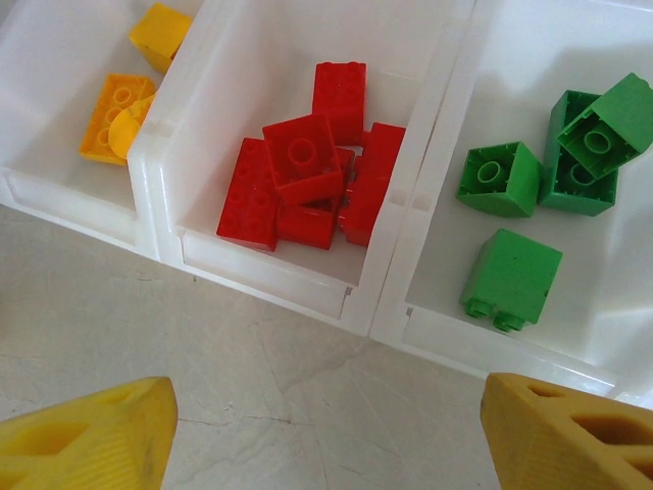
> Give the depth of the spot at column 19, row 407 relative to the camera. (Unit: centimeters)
24.0
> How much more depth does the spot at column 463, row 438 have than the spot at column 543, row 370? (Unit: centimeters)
3.5
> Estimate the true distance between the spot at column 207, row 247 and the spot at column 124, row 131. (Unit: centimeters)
10.3
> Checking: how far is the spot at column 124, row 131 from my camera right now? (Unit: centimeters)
24.5
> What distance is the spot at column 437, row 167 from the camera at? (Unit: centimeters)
16.4
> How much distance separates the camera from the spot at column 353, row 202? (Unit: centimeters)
21.5
